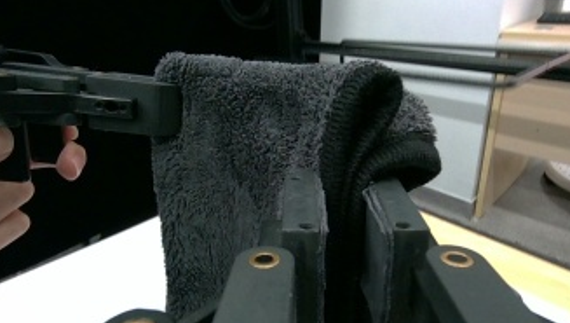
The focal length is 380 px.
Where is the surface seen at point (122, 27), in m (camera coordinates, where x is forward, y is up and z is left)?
(1.211, 0.415, 0.500)

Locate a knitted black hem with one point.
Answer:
(365, 121)

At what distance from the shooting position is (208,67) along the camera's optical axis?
0.551ft

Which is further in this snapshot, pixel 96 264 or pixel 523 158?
pixel 523 158

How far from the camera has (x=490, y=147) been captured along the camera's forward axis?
1375mm

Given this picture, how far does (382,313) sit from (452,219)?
5.257ft

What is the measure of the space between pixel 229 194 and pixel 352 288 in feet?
0.276

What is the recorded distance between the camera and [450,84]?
55.40 inches

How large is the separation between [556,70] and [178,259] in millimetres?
1016

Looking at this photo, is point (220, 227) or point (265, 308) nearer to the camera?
point (265, 308)

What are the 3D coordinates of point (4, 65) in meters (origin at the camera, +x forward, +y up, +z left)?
(0.194, 0.047, 0.138)

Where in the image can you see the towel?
(243, 149)

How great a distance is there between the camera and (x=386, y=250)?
0.077 m

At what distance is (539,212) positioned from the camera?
1.486 m

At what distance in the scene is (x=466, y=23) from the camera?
4.213 ft

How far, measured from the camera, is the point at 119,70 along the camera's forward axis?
4.089 ft

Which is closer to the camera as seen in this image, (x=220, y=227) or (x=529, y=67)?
(x=220, y=227)

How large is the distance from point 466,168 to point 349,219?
153.2 cm

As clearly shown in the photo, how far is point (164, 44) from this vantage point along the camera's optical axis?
1327 mm
